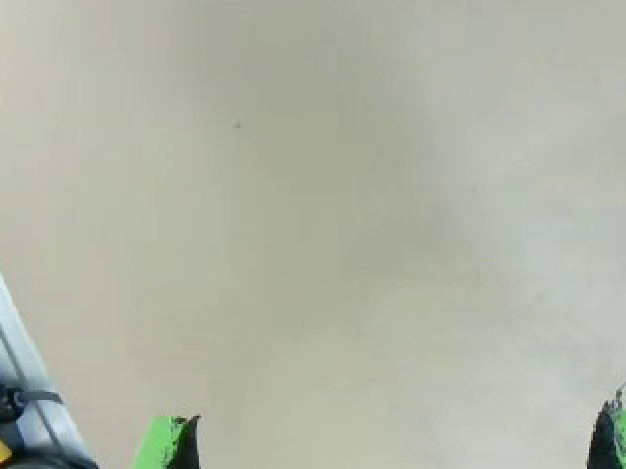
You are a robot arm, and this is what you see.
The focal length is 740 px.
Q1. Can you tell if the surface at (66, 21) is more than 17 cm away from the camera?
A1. yes

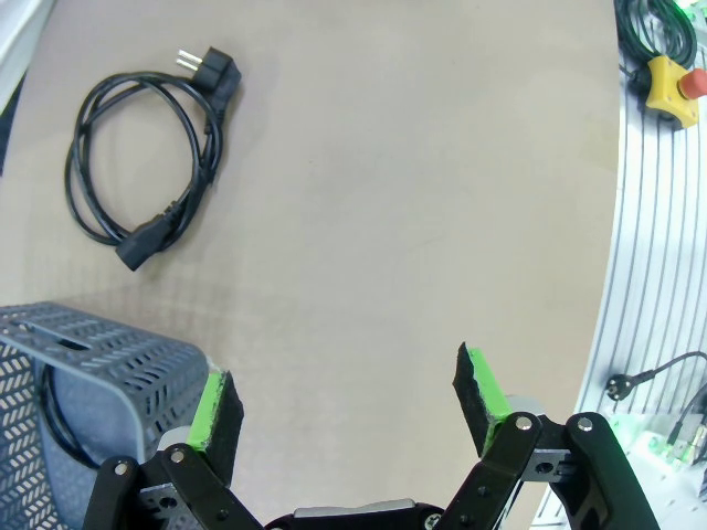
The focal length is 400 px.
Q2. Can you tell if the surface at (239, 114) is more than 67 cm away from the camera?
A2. no

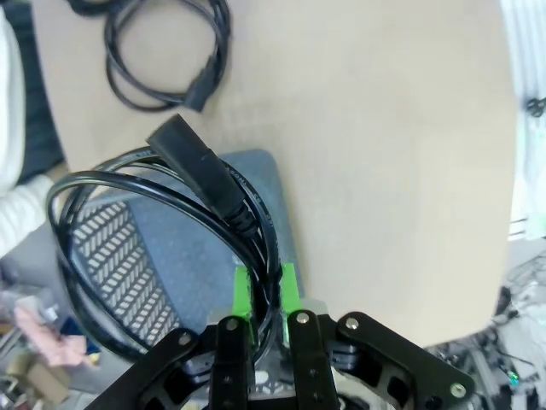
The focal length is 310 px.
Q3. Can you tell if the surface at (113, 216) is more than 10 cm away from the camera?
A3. yes

